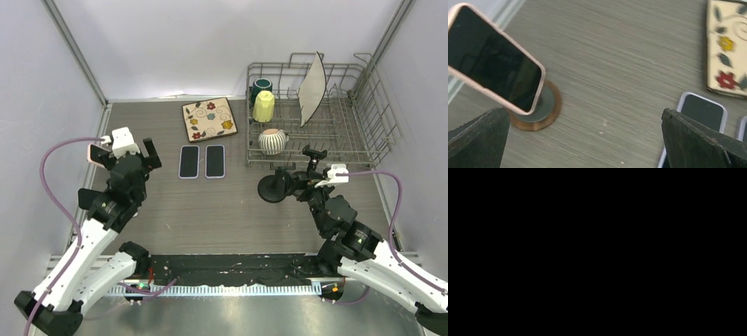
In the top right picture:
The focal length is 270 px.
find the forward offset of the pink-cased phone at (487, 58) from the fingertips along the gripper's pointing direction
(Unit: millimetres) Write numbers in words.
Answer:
One hundred thirty millimetres
